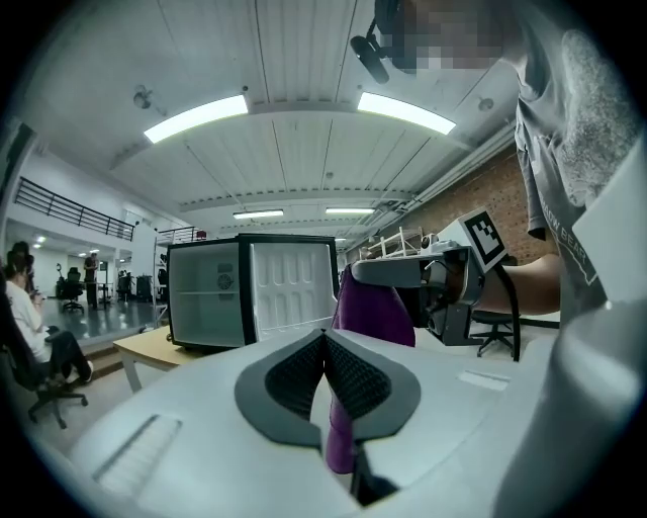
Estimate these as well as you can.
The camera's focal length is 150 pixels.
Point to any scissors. scissors not visible
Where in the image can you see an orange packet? orange packet not found
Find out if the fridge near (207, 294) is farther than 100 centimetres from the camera no
